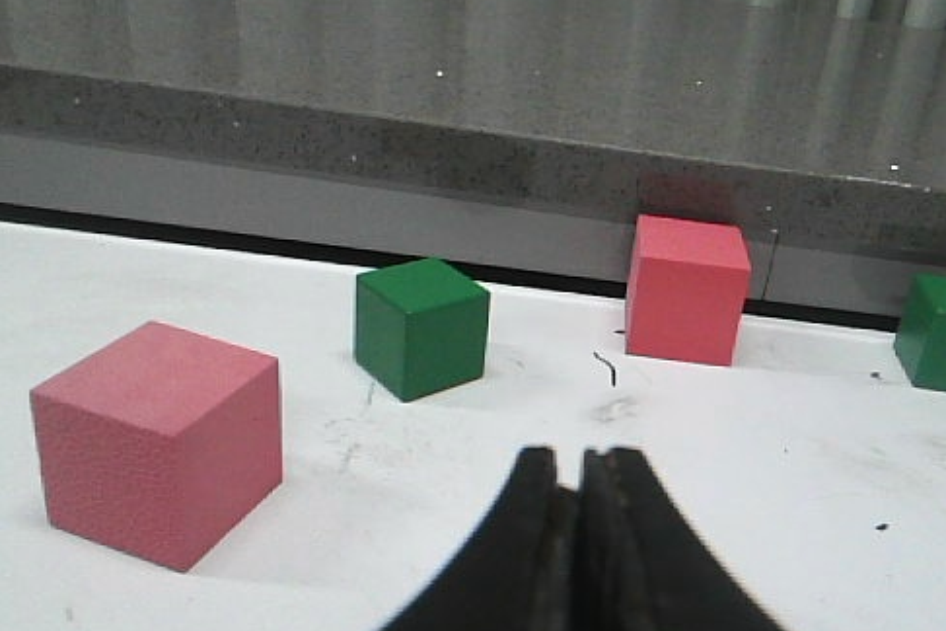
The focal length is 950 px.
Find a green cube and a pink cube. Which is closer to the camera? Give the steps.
Green cube: pixel (421, 326), depth: about 44.3 cm
Pink cube: pixel (162, 441), depth: about 31.7 cm
Compare the depths: 31.7 < 44.3
Closer to the camera: pink cube
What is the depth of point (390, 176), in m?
0.56
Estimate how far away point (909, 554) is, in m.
0.40
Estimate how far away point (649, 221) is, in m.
0.54
